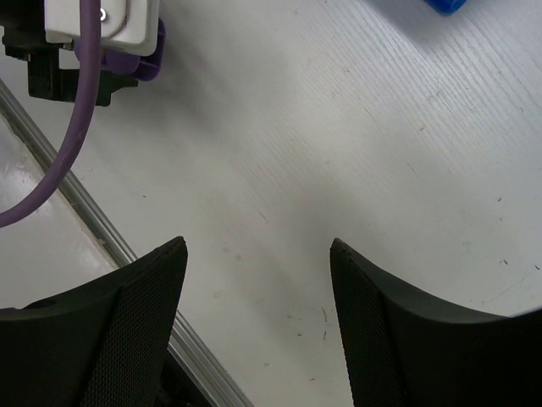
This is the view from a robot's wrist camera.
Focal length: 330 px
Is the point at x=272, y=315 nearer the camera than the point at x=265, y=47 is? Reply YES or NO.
NO.

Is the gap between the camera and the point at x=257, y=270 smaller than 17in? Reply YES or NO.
YES.

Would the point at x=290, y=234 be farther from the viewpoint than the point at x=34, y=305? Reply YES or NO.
YES.

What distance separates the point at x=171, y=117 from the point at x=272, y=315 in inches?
8.9in

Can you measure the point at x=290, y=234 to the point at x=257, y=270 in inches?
Approximately 2.1in.

